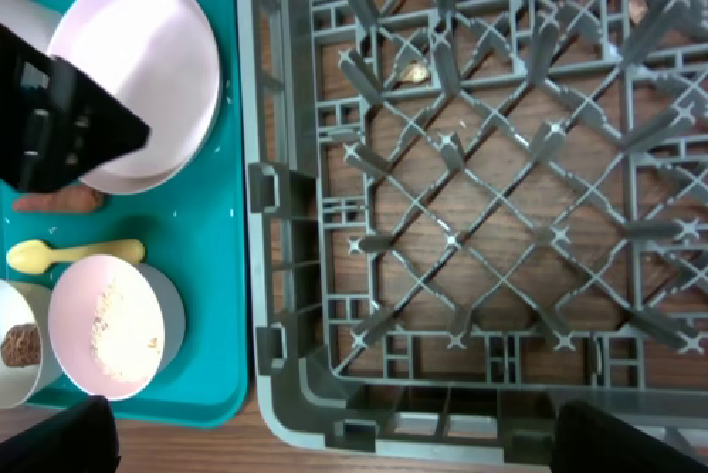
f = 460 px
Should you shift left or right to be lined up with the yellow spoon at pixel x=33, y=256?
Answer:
Looks like left.
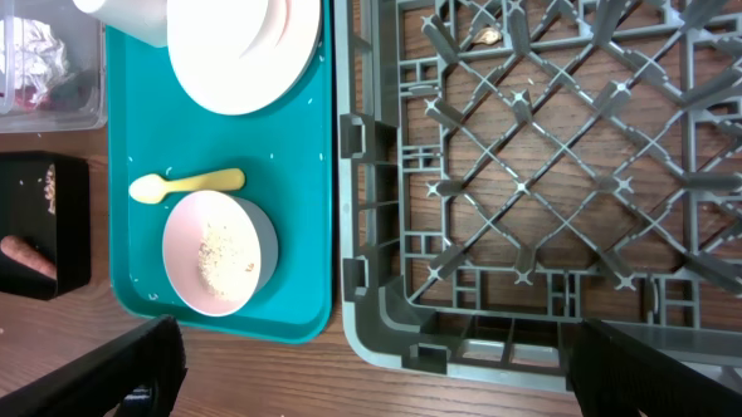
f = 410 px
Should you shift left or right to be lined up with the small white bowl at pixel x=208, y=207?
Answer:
Looks like left.
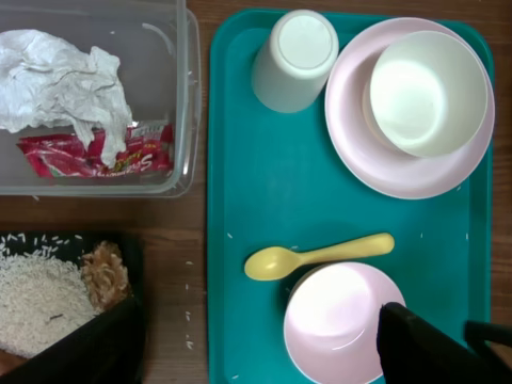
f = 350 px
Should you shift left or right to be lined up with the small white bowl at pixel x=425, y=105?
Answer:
Looks like right.
